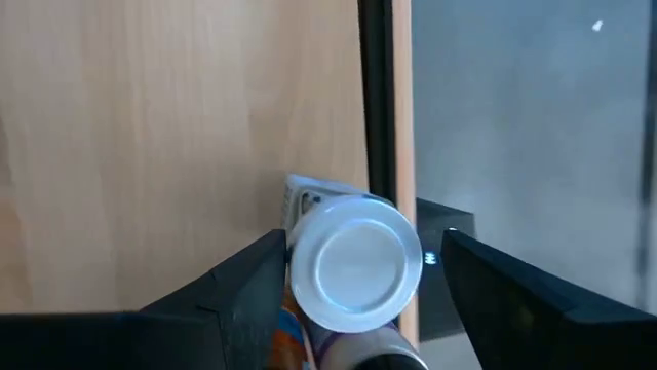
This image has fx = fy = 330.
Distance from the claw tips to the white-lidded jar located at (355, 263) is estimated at 0.008 meters.
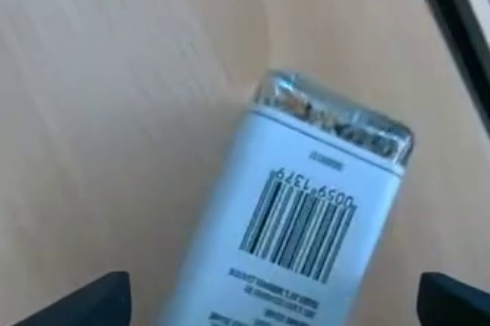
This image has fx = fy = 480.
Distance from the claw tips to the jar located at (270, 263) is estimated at 0.007 meters.
